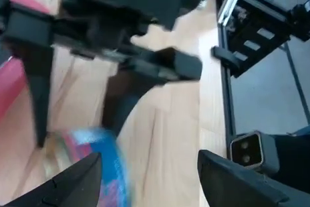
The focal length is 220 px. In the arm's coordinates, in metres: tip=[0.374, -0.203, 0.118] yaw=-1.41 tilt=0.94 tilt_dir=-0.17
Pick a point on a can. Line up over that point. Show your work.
Can: pixel (107, 175)
Going straight down, the gripper lands at: (117, 179)
Gap right in the image: about -0.008 m
Gap up in the image: about 0.002 m
Image right, in the arm's axes = (cos(yaw), sin(yaw)) = (cos(-1.41), sin(-1.41)) = (0.160, -0.987)
Image up, in the arm's axes = (-sin(yaw), cos(yaw)) = (0.987, 0.160)
Move = gap right * image right + gap up * image up = -0.008 * (0.160, -0.987) + 0.002 * (0.987, 0.160) = (0.001, 0.008) m
New position = tip + move = (0.374, -0.203) + (0.001, 0.008) = (0.375, -0.195) m
Length of the move = sqrt(0.001^2 + 0.008^2) = 0.008 m
Lined up before the move (within 0.02 m)? 0.008 < 0.02, so yes
